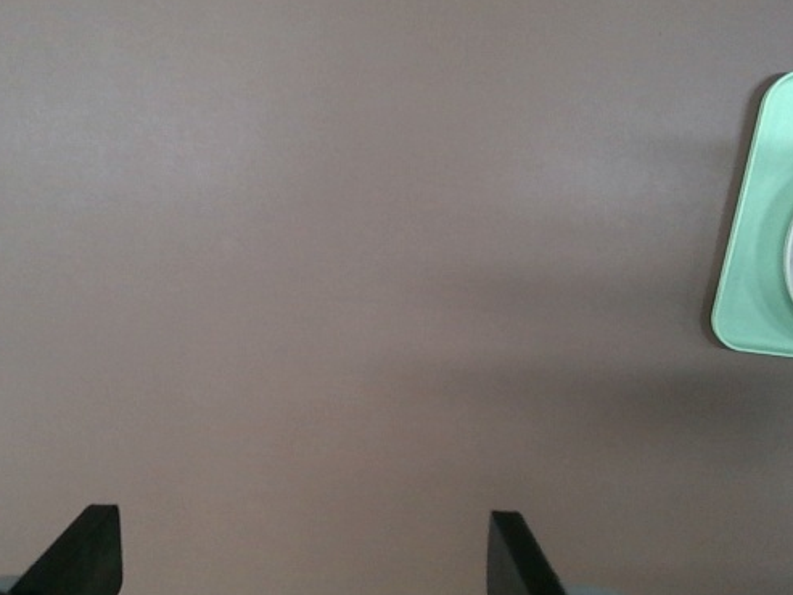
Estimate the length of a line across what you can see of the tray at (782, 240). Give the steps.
Physical span ~ 26.5 cm
Opposite edges: (782, 77), (782, 354)
Span in pixels = 354 - 77 = 277 px
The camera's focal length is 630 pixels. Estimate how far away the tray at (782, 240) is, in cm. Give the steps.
Distance = focal length * physical span / span in pixels = 630 * 26.5 / 277 = 60.3 cm
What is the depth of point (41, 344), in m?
0.604
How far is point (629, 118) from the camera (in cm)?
58.1
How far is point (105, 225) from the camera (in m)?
0.587
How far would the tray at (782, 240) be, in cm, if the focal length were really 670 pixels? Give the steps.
Distance = focal length * physical span / span in pixels = 670 * 26.5 / 277 = 64.1 cm
